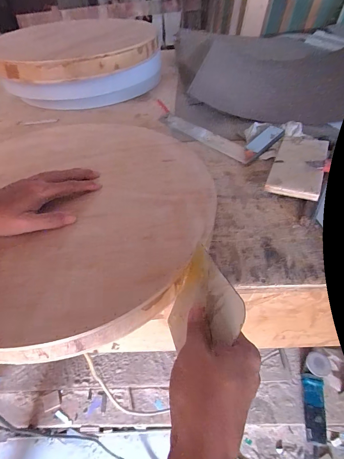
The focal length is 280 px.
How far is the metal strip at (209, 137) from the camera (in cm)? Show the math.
Edges: (165, 118), (245, 157)
Real size ~ 21.0 cm
Size in pixels = sqrt((245 - 165)**2 + (157 - 118)**2) = 89 px
Depth = focal length * real size / size in pixels = 280 * 21.0 / 89 = 66.1 cm
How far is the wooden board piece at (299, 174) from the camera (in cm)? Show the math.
Edges: (302, 138), (291, 197)
Real size ~ 11.2 cm
Size in pixels = sqrt((302 - 291)**2 + (197 - 138)**2) = 60 px
Depth = focal length * real size / size in pixels = 280 * 11.2 / 60 = 52.3 cm
